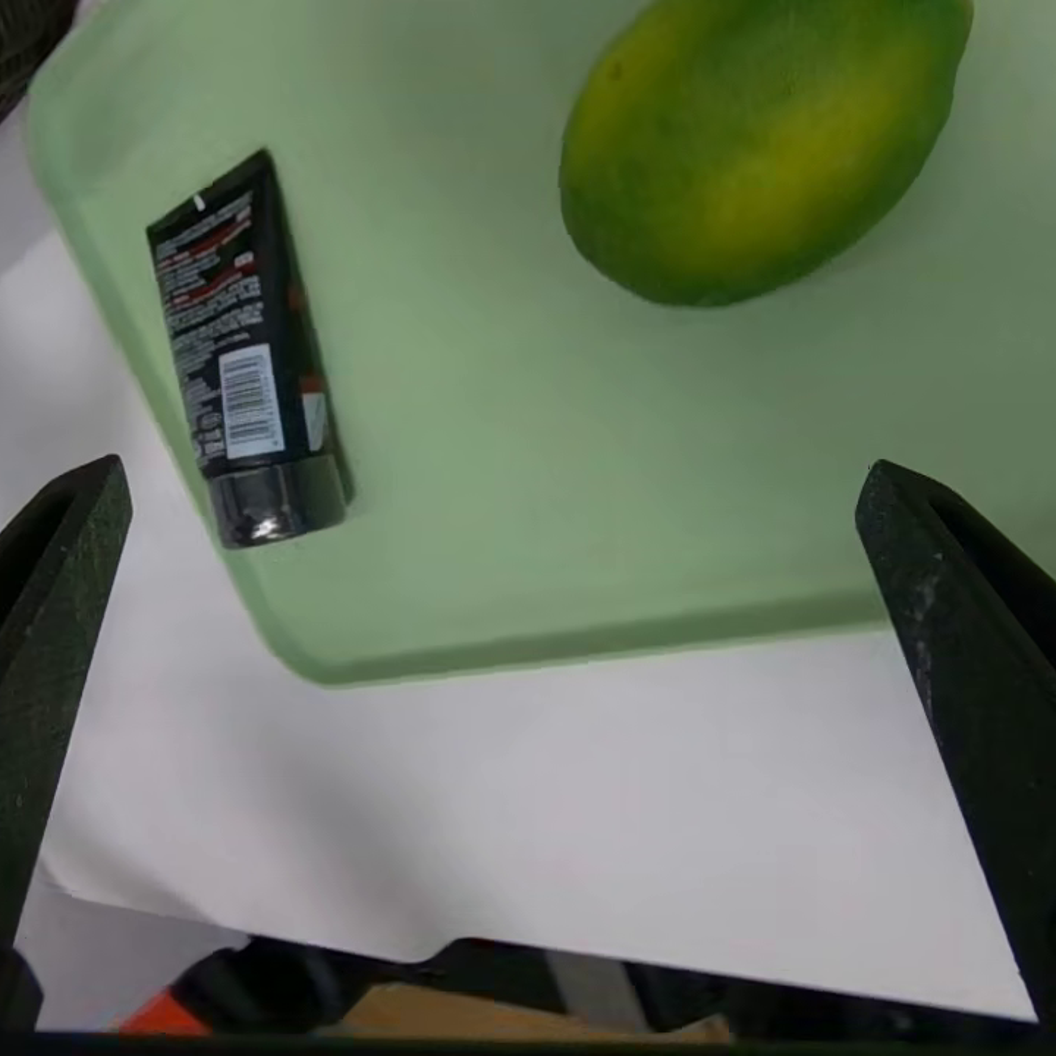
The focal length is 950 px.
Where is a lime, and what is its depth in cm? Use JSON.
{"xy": [754, 138], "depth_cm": 17.1}
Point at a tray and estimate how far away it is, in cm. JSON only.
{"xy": [561, 615], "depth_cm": 32.6}
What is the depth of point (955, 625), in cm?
9.5
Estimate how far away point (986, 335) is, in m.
0.216
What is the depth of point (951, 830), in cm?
27.1
